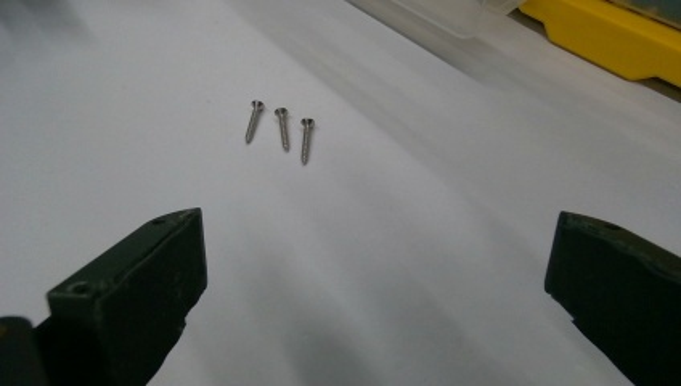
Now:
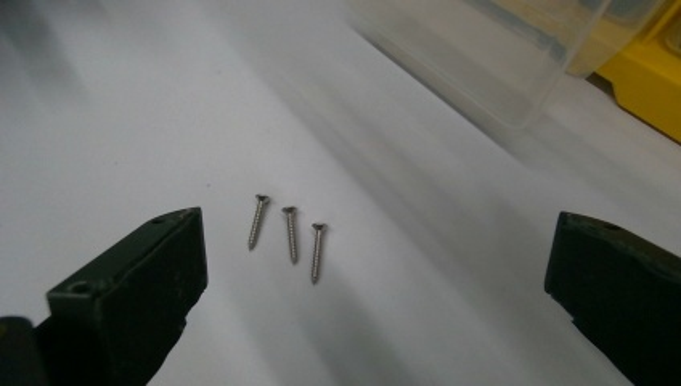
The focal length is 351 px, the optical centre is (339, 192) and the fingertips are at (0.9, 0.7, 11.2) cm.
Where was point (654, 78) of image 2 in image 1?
[572, 10]
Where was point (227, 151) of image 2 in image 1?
[225, 75]
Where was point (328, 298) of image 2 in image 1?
[316, 175]
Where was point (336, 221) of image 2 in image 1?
[322, 120]
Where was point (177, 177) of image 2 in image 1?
[180, 96]
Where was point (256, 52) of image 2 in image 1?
[249, 8]
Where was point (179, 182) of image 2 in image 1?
[182, 99]
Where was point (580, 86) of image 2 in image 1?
[515, 25]
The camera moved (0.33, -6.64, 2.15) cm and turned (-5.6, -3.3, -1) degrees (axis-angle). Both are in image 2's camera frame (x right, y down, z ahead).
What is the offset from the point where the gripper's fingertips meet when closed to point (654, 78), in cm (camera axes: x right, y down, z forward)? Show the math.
Match in image 1: (572, 10)
Lens distortion: small
With the camera's turn undone = (572, 10) rotated by (5.6, 3.3, 1) degrees = (621, -40)
Shift in y = -40 − 78 = -118 px
Pixels from centre = -40 − 192 = -232 px
Depth = (focal length × move down − pixels from centre × move ahead) / shift = (351 × (-6.64) − (-232) × 2.15) / (-118) = (-2330.64 − (-498.8)) / (-118) = -1831.84 / (-118) = 15.5 cm
Right of the camera = (x − centre x) × depth / focal length = (654 − 339) × 15.5 / 351 = 13.9 cm
Down from the camera = (y − centre y) × depth / focal length = (78 − 192) × 15.5 / 351 = -5.0 cm
From the fingertips = (right, down, depth) − fingertips = (13.9, -5.0, 15.5) − (0.9, 0.7, 11.2) = (13.0, -5.7, 4.3) cm
If I closed now, would that point be between the fingertips? no
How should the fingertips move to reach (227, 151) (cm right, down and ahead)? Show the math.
Match in image 1: (225, 75)
Lens distortion: small
With the camera's turn undone = (225, 75) rotated by (5.6, 3.3, 1) degrees = (245, 36)
Shift in y = 36 − 151 = -115 px
Pixels from centre = 36 − 192 = -156 px
Depth = (focal length × move down − pixels from centre × move ahead) / shift = (351 × (-6.64) − (-156) × 2.15) / (-115) = (-2330.64 − (-335.4)) / (-115) = -1995.24 / (-115) = 17.3 cm
Right of the camera = (x − centre x) × depth / focal length = (227 − 339) × 17.3 / 351 = -5.5 cm
Down from the camera = (y − centre y) × depth / focal length = (151 − 192) × 17.3 / 351 = -2.0 cm
From the fingertips = (right, down, depth) − fingertips = (-5.5, -2.0, 17.3) − (0.9, 0.7, 11.2) = (-6.4, -2.7, 6.1) cm
If I closed now, would that point be between the fingertips? no
